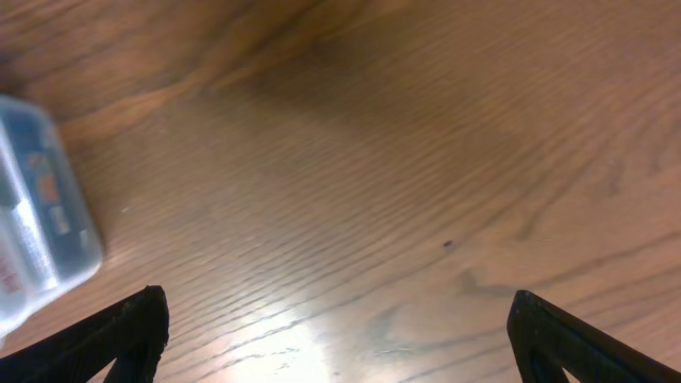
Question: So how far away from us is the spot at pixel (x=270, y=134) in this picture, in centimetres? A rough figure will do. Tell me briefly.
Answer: Along the camera's viewing axis, the spot at pixel (x=270, y=134) is 22 cm out.

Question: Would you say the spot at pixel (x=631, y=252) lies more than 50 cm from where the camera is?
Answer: No

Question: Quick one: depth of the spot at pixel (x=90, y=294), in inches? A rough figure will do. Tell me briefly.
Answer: The distance between the lens and the spot at pixel (x=90, y=294) is 9 in.

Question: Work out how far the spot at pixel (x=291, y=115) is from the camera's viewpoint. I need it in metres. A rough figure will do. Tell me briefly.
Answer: The spot at pixel (x=291, y=115) sits 0.22 m from the camera.

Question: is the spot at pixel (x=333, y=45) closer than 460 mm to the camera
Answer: Yes

